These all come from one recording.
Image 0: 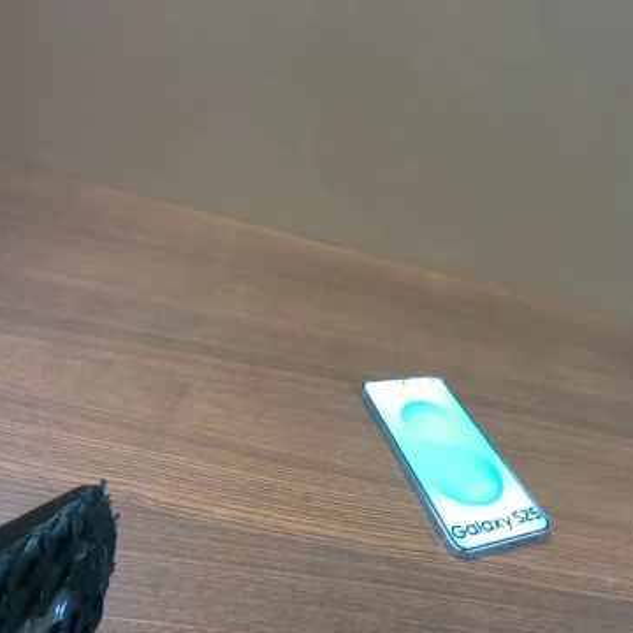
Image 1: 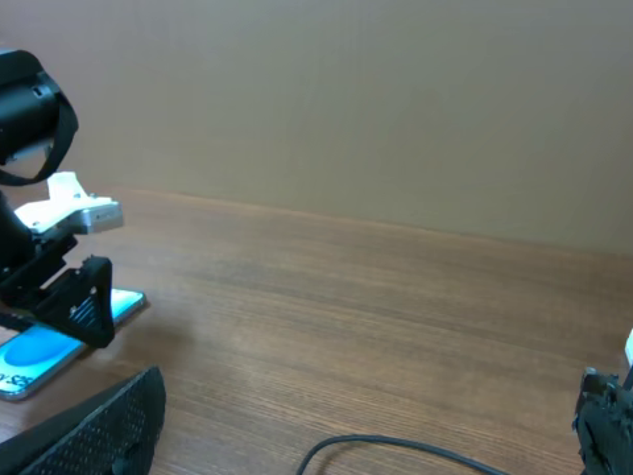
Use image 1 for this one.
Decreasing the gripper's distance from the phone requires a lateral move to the left.
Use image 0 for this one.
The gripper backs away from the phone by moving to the left.
